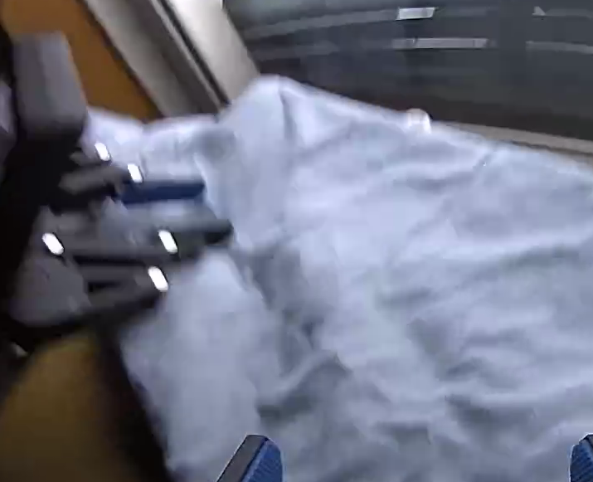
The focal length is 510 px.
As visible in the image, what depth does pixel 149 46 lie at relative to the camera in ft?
2.125

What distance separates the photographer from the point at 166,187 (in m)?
0.222

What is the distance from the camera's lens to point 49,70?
0.510 ft

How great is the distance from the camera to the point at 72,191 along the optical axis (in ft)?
0.642

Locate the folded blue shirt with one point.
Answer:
(475, 338)

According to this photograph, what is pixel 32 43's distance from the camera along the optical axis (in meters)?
0.148

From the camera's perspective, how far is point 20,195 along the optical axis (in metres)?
0.170

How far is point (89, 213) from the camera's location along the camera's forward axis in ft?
0.676
